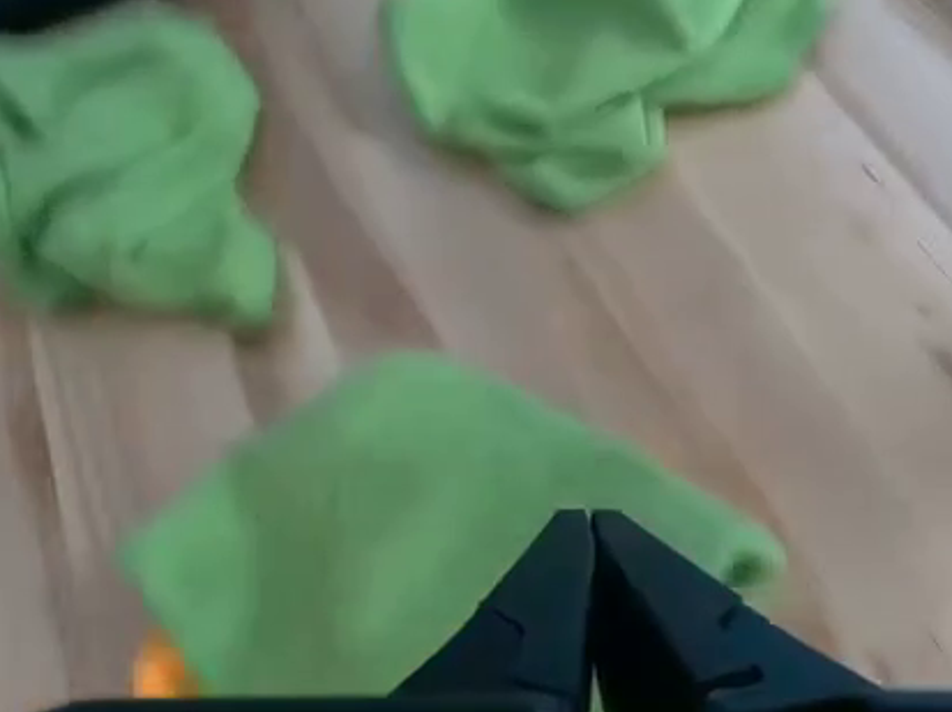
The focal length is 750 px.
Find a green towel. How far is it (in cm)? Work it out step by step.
Pixel: (323, 558)
Opposite edges: (143, 595), (635, 452)
Size in pixels = √((635 − 143)² + (595 − 452)²) = 512 px
Actual size ≈ 17.9 cm
Distance from the camera = focal length × actual size / size in pixels = 750 × 17.9 / 512 = 26.2 cm
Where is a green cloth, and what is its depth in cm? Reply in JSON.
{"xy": [93, 111], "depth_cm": 34.3}
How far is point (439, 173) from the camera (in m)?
0.368
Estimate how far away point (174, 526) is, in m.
0.269
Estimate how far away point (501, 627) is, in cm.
6.9
